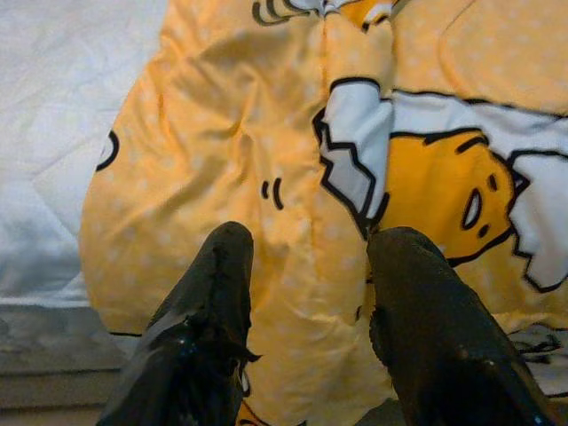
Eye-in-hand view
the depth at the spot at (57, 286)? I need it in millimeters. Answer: 328
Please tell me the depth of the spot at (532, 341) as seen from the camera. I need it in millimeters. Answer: 370
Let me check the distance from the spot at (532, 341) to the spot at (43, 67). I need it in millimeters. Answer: 633
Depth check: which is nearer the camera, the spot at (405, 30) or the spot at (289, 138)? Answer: spot at (289, 138)
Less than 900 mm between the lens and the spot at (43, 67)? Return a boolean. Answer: true
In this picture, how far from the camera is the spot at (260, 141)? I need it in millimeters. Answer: 288
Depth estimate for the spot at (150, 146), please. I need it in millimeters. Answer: 299
